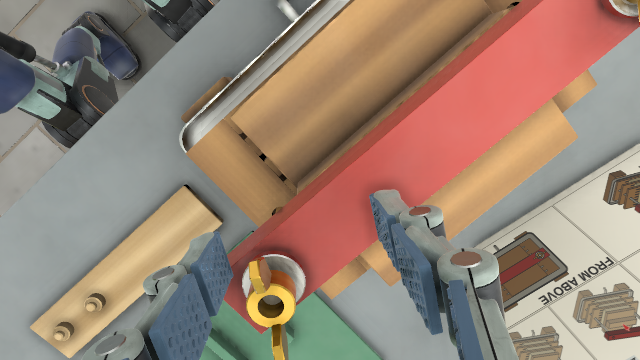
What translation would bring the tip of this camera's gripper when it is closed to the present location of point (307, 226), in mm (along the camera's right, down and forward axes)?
(2, -7, 39)

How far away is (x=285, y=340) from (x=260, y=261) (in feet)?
0.154

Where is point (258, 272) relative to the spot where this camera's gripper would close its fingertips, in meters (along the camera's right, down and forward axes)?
(-0.018, 0.008, 0.000)

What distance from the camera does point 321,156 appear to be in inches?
10.02

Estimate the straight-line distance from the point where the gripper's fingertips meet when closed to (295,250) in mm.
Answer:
43

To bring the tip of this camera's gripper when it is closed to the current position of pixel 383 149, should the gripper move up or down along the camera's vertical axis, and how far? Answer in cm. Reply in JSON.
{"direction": "up", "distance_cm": 4.7}

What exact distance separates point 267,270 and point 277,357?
40mm

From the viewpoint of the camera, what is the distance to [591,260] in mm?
400

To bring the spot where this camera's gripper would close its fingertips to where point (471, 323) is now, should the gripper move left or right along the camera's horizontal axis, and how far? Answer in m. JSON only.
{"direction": "right", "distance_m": 0.042}

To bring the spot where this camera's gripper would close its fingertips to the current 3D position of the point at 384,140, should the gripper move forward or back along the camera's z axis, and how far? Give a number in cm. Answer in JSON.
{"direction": "forward", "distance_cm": 3.0}

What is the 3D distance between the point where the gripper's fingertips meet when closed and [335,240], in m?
0.046

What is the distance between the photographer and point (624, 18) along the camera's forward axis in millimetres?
188

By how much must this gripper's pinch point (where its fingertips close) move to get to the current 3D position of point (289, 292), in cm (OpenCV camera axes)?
(-0.6, 2.2, 1.8)

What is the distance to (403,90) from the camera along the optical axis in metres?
0.244

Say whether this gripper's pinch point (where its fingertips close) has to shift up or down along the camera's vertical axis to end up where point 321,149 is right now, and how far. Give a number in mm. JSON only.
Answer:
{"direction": "up", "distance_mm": 51}

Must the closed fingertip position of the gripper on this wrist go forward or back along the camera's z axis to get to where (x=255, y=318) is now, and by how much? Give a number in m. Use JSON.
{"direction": "forward", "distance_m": 0.020}

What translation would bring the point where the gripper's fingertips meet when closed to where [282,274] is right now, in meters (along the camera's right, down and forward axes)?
(-0.010, 0.016, 0.028)

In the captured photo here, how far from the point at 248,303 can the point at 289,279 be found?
2.3 centimetres

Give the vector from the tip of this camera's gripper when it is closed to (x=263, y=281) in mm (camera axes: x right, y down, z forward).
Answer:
(-16, 13, 3)

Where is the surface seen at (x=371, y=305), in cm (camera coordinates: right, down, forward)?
(6.4, 15.7, 48.4)
